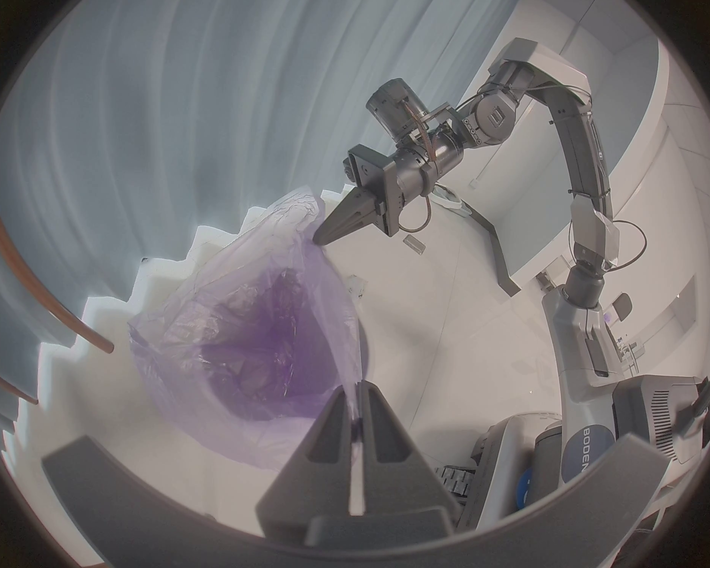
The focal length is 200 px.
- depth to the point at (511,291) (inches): 43.4
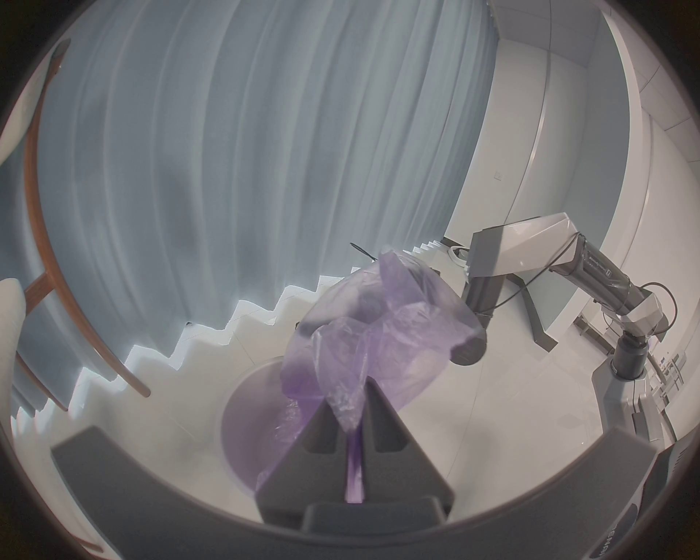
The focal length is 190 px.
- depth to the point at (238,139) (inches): 13.7
